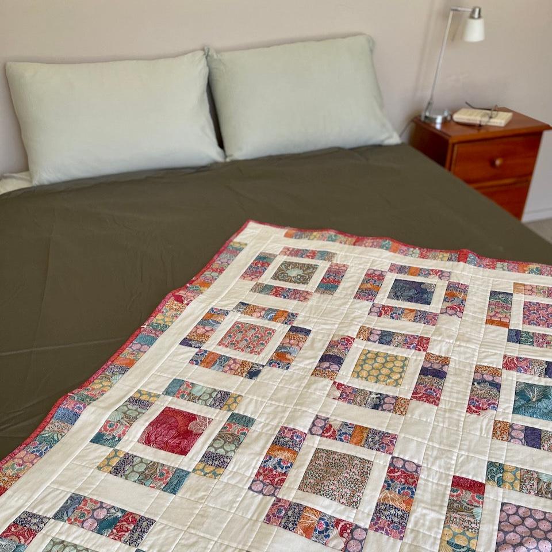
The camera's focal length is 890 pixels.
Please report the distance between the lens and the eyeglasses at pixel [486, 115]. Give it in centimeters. Approximately 317.8 cm
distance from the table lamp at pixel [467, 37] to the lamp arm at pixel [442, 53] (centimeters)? Approximately 13.7 cm
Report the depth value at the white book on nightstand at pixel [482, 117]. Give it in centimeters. Approximately 316.0 cm
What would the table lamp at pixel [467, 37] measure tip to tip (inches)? Approximately 16.8 in
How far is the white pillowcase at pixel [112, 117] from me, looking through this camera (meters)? Approximately 2.767 m
